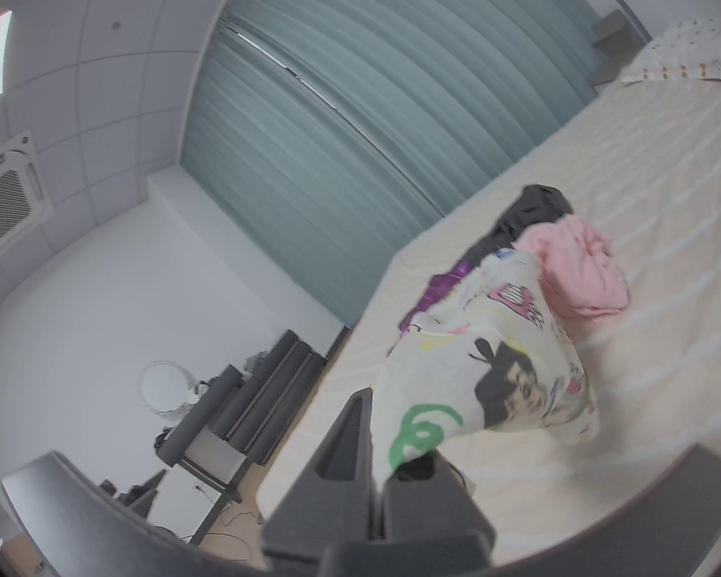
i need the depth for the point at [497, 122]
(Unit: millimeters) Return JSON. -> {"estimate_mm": 992}
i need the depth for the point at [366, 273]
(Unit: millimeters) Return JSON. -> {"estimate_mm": 2075}
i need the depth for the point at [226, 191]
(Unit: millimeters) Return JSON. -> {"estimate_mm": 2144}
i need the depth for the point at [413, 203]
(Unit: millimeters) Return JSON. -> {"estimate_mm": 1508}
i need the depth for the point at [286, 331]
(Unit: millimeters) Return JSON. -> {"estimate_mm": 2282}
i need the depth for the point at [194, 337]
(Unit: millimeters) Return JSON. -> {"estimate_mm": 2002}
